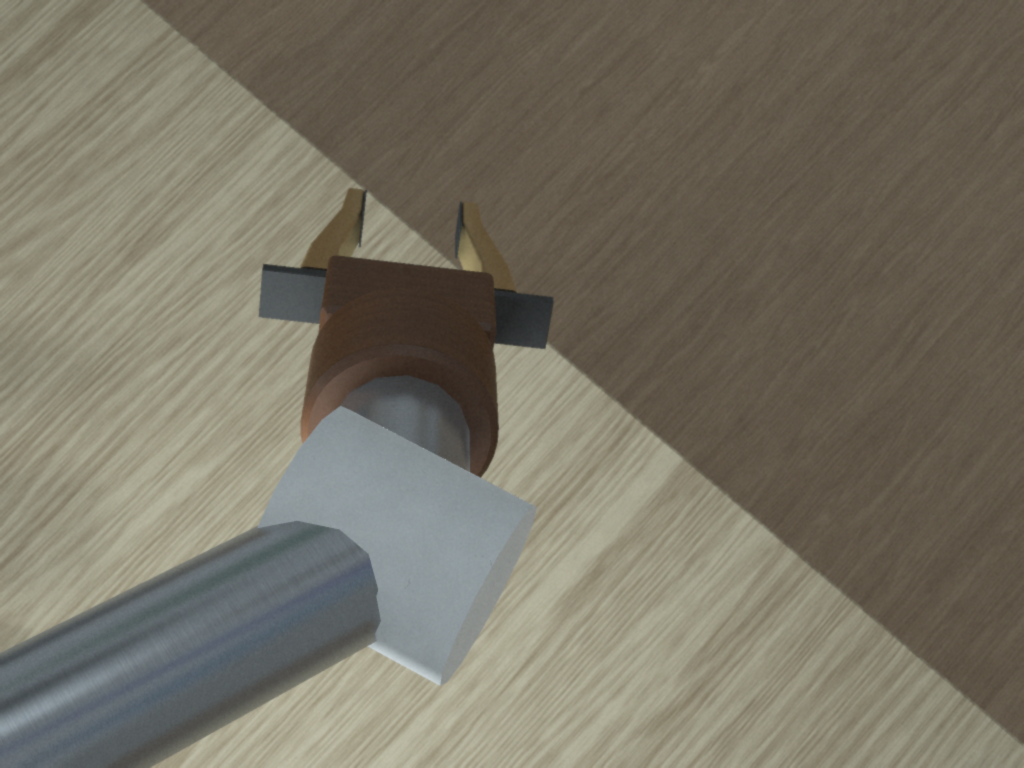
1. Could you estimate how far the spot at <317, 561> is from the camera in meters?
Looks like 0.507 metres.
2. How do the spot at <671, 240> and the spot at <224, 498> compare, which is closer to the camera?
The closer one is the spot at <224, 498>.
3. Give me the range from the camera to the spot at <174, 759>. In meters, please.
That's 0.975 metres.
